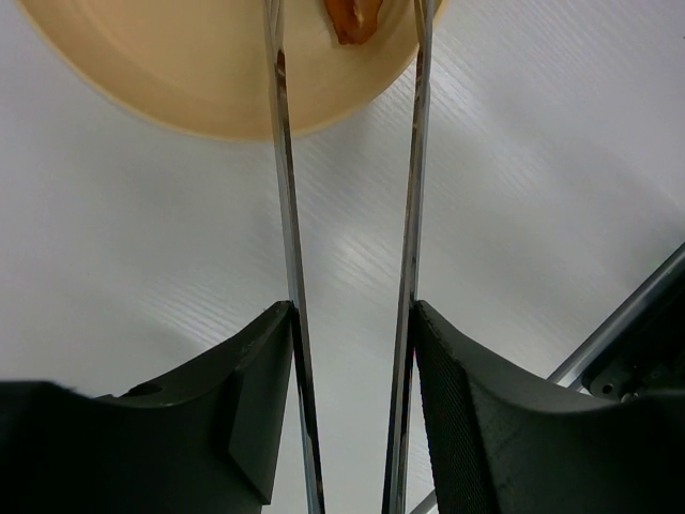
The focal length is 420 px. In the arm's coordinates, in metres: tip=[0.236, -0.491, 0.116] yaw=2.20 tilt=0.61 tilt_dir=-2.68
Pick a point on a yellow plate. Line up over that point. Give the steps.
Yellow plate: pixel (182, 61)
Going straight down, the gripper lands at: (332, 246)
Error right in the image: about -0.072 m
Error up in the image: about 0.098 m
Image right, in the arm's axes = (cos(yaw), sin(yaw)) = (cos(2.20), sin(2.20)) = (-0.589, 0.808)
Image up, in the arm's axes = (-sin(yaw), cos(yaw)) = (-0.808, -0.589)
Move = error right * image right + error up * image up = -0.072 * (-0.589, 0.808) + 0.098 * (-0.808, -0.589) = (-0.037, -0.116) m
Goal = tip + move = (0.236, -0.491) + (-0.037, -0.116) = (0.199, -0.607) m
Length of the move = sqrt((-0.037)^2 + (-0.116)^2) = 0.122 m
Lined up before moving (within 0.02 m)? 0.122 >= 0.02, so no
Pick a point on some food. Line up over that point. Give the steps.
Food: pixel (353, 16)
Going straight down, the gripper lands at: (332, 246)
Error right in the image: about 0.011 m
Error up in the image: about 0.115 m
Image right, in the arm's axes = (cos(yaw), sin(yaw)) = (cos(2.20), sin(2.20)) = (-0.589, 0.808)
Image up, in the arm's axes = (-sin(yaw), cos(yaw)) = (-0.808, -0.589)
Move = error right * image right + error up * image up = 0.011 * (-0.589, 0.808) + 0.115 * (-0.808, -0.589) = (-0.099, -0.059) m
Goal = tip + move = (0.236, -0.491) + (-0.099, -0.059) = (0.137, -0.550) m
Length of the move = sqrt((-0.099)^2 + (-0.059)^2) = 0.115 m
Lined up before moving (within 0.02 m)? 0.115 >= 0.02, so no
